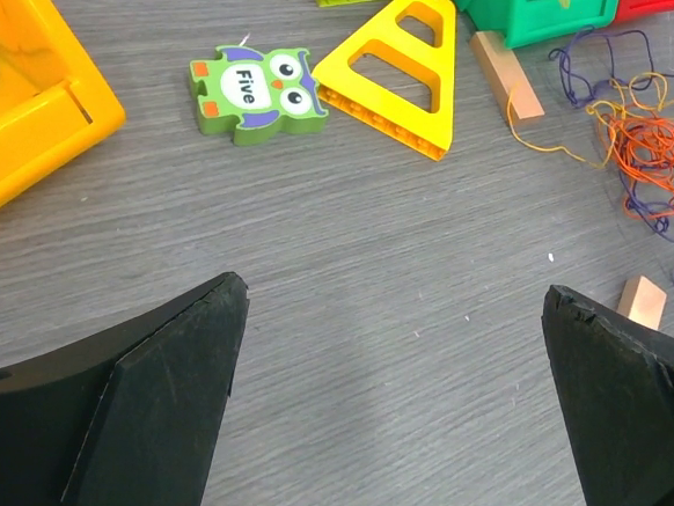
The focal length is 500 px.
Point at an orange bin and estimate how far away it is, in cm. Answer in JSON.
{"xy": [52, 112], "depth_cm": 21.0}
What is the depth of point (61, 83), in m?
0.21
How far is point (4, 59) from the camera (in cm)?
24.5
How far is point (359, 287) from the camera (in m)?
0.28
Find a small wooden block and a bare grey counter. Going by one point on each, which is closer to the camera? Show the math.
Small wooden block: at (644, 299), depth ≈ 33.7 cm
Bare grey counter: at (376, 222), depth ≈ 29.7 cm
Compare the depths: 29.7 < 33.7
Closer: bare grey counter
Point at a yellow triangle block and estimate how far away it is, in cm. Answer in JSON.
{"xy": [400, 72], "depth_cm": 34.2}
